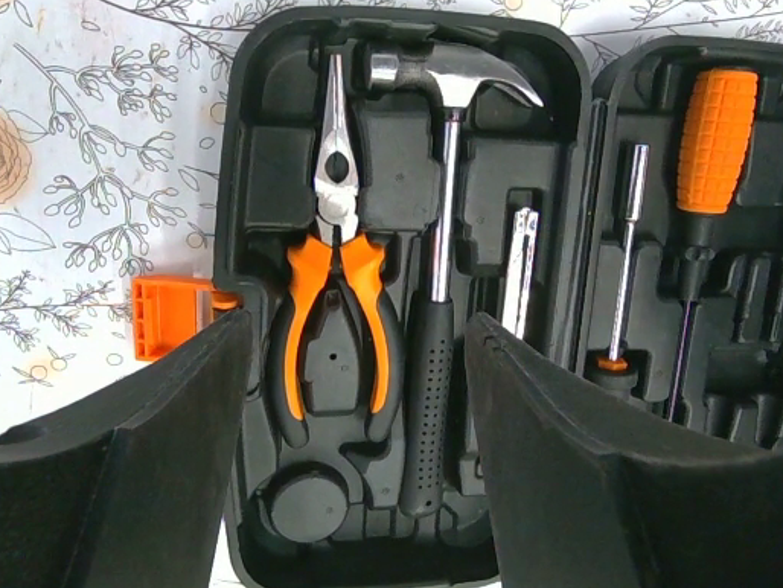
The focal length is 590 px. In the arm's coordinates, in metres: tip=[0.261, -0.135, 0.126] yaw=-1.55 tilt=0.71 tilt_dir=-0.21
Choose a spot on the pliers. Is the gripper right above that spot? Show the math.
Pliers: at (363, 270)
Going straight down, the gripper lands at: (316, 253)
Gap right in the picture ≈ 0.019 m
Gap up in the picture ≈ -0.007 m
Picture right, in the arm's axes = (cos(yaw), sin(yaw)) = (cos(-1.55), sin(-1.55)) = (0.021, -1.000)
Picture up, in the arm's axes = (-sin(yaw), cos(yaw)) = (1.000, 0.021)
Move = gap right × picture right + gap up × picture up = 0.019 × (0.021, -1.000) + (-0.007) × (1.000, 0.021) = (-0.007, -0.019) m
New position = tip + move = (0.261, -0.135) + (-0.007, -0.019) = (0.254, -0.154) m
Length of the move = √((-0.007)² + (-0.019)²) = 0.02025 m
Lined up (within 0.02 m)? 0.02025 ≥ 0.02, so no
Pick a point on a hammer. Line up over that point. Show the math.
Hammer: at (434, 334)
Going straight down, the gripper lands at: (316, 253)
Gap right in the picture ≈ 0.050 m
Gap up in the picture ≈ -0.037 m
Picture right, in the arm's axes = (cos(yaw), sin(yaw)) = (cos(-1.55), sin(-1.55)) = (0.021, -1.000)
Picture up, in the arm's axes = (-sin(yaw), cos(yaw)) = (1.000, 0.021)
Move = gap right × picture right + gap up × picture up = 0.050 × (0.021, -1.000) + (-0.037) × (1.000, 0.021) = (-0.036, -0.051) m
New position = tip + move = (0.261, -0.135) + (-0.036, -0.051) = (0.225, -0.186) m
Length of the move = √((-0.036)² + (-0.051)²) = 0.062 m
Lined up before moving (within 0.02 m)? 0.062 ≥ 0.02, so no
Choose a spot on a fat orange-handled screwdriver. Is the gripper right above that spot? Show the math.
Fat orange-handled screwdriver: at (719, 137)
Going straight down, the gripper lands at: (316, 253)
Gap right in the picture ≈ 0.174 m
Gap up in the picture ≈ 0.046 m
Picture right, in the arm's axes = (cos(yaw), sin(yaw)) = (cos(-1.55), sin(-1.55)) = (0.021, -1.000)
Picture up, in the arm's axes = (-sin(yaw), cos(yaw)) = (1.000, 0.021)
Move = gap right × picture right + gap up × picture up = 0.174 × (0.021, -1.000) + 0.046 × (1.000, 0.021) = (0.050, -0.173) m
New position = tip + move = (0.261, -0.135) + (0.050, -0.173) = (0.311, -0.308) m
Length of the move = √(0.050² + (-0.173)²) = 0.180 m
Lined up (within 0.02 m)? 0.180 ≥ 0.02, so no
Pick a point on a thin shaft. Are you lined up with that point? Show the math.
Thin shaft: at (626, 259)
Going straight down, the gripper lands at: (316, 253)
Gap right in the picture ≈ 0.138 m
Gap up in the picture ≈ -0.008 m
Picture right, in the arm's axes = (cos(yaw), sin(yaw)) = (cos(-1.55), sin(-1.55)) = (0.021, -1.000)
Picture up, in the arm's axes = (-sin(yaw), cos(yaw)) = (1.000, 0.021)
Move = gap right × picture right + gap up × picture up = 0.138 × (0.021, -1.000) + (-0.008) × (1.000, 0.021) = (-0.005, -0.138) m
New position = tip + move = (0.261, -0.135) + (-0.005, -0.138) = (0.256, -0.273) m
Length of the move = √((-0.005)² + (-0.138)²) = 0.138 m
Lined up (within 0.02 m)? 0.138 ≥ 0.02, so no
